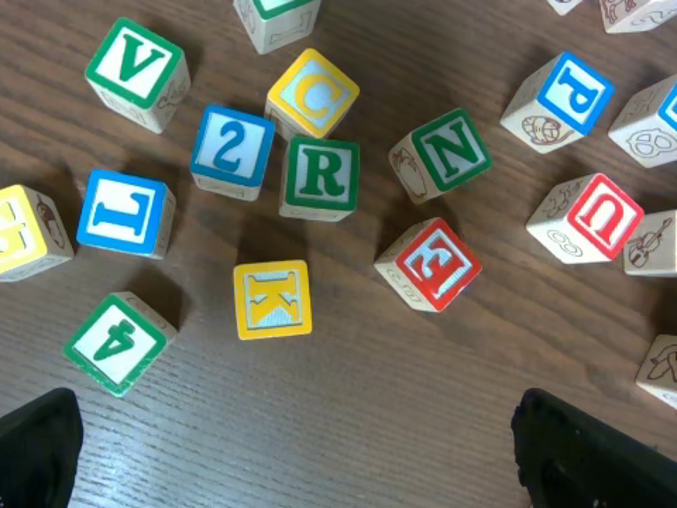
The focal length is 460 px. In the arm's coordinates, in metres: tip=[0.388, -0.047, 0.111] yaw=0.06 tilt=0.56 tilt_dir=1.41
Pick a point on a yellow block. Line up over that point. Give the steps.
Yellow block: pixel (272, 308)
Where the gripper would land: (255, 350)
Offset right in the image ~ 0.005 m
Offset up in the image ~ 0.021 m
Image right, in the arm's axes = (cos(yaw), sin(yaw)) = (cos(0.06), sin(0.06)) = (0.998, 0.060)
Image up, in the arm's axes = (-sin(yaw), cos(yaw)) = (-0.060, 0.998)
Move = offset right * image right + offset up * image up = 0.005 * (0.998, 0.060) + 0.021 * (-0.060, 0.998) = (0.004, 0.021) m
Target = tip + move = (0.388, -0.047) + (0.004, 0.021) = (0.392, -0.026) m
Length of the move = sqrt(0.004**2 + 0.021**2) = 0.021 m
Already lined up (within 0.02 m)? 0.021 >= 0.02, so no
